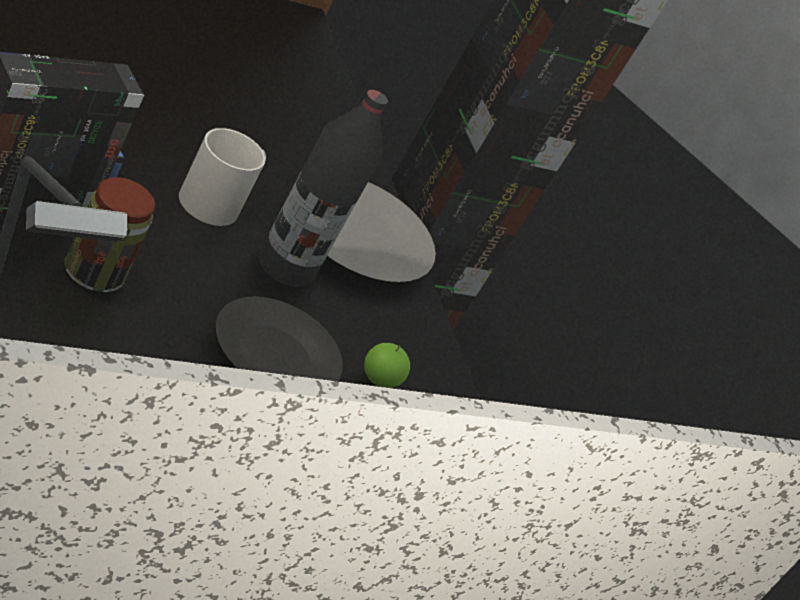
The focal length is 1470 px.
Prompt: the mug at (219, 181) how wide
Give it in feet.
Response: 0.3 ft

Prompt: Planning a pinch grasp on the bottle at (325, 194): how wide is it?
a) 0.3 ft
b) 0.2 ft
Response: a

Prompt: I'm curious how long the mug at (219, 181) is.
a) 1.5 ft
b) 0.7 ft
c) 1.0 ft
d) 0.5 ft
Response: d

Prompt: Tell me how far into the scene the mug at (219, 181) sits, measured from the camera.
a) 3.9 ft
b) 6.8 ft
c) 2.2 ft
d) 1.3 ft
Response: b

